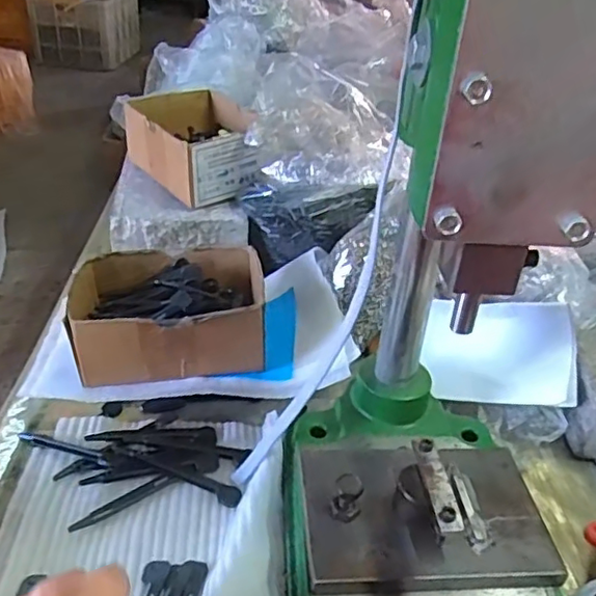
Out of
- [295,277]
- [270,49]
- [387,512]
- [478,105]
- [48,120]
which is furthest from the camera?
[48,120]

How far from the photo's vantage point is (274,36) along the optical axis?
3.983ft

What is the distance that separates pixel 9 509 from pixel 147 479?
3.67 inches

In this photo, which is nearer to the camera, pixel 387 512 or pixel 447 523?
pixel 447 523

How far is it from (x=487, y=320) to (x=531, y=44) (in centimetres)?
33.0

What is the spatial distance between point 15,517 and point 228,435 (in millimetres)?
161

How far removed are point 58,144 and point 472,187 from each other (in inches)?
89.85

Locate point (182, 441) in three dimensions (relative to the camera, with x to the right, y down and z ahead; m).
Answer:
(-0.088, 0.109, 0.481)

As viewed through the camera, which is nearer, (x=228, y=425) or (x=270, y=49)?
(x=228, y=425)

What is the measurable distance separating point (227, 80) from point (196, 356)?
0.625 metres

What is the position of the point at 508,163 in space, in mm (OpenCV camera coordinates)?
(86, -55, 260)

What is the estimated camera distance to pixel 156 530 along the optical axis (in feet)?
1.415

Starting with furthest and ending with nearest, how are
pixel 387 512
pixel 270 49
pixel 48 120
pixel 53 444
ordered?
pixel 48 120 → pixel 270 49 → pixel 53 444 → pixel 387 512

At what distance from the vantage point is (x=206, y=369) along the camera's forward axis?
0.538m

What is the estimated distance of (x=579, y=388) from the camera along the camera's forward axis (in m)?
0.511

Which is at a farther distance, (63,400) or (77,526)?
(63,400)

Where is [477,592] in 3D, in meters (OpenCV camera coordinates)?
(0.103, 0.170, 0.366)

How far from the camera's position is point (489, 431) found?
51.2 cm

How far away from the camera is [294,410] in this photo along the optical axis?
468 mm

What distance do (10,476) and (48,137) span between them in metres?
2.103

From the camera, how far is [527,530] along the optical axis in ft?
1.282

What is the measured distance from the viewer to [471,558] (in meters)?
0.373

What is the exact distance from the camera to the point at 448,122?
0.250 m
